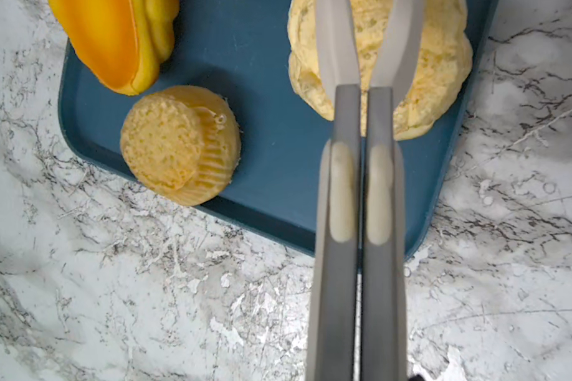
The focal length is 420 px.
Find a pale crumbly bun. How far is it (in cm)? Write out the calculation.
Location: (178, 128)
Opposite edges: (128, 114), (234, 167)
Apparent span = sqrt((234 - 128)^2 + (167 - 114)^2) = 119 px
True span ≈ 6.5 cm
Depth = focal length * true span / apparent span = 420 * 6.5 / 119 = 22.9 cm
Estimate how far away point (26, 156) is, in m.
0.331
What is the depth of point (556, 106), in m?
0.202
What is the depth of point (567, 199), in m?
0.201
